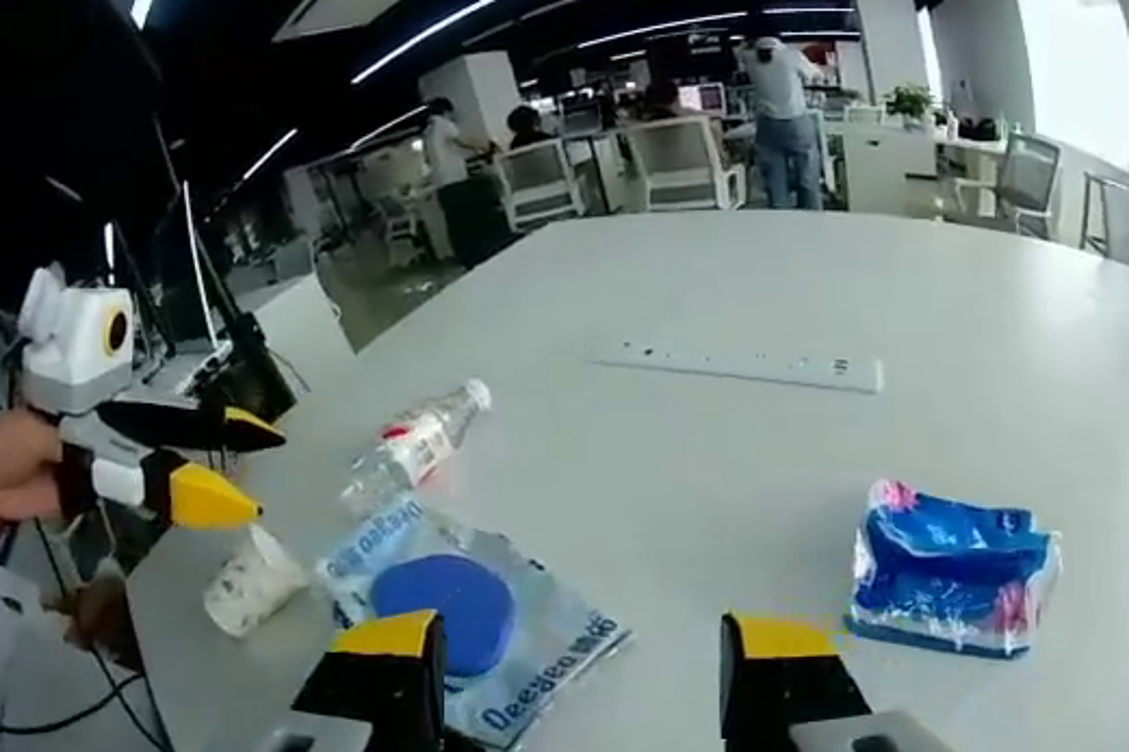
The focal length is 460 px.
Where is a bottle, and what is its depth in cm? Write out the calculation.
Pixel: (414, 445)
Edges: (391, 423), (437, 469)
Size in pixels = √((437 − 391)² + (469 − 423)²) = 65 px
Real size ≈ 5.6 cm
Distance = focal length × real size / size in pixels = 460 × 5.6 / 65 = 39.6 cm
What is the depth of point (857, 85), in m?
3.514
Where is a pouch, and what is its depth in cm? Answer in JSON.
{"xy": [466, 612], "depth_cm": 24.5}
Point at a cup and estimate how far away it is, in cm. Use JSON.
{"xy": [252, 584], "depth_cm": 26.9}
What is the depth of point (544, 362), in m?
0.509
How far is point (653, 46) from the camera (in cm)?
238.0
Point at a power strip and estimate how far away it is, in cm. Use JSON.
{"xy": [744, 365], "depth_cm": 41.2}
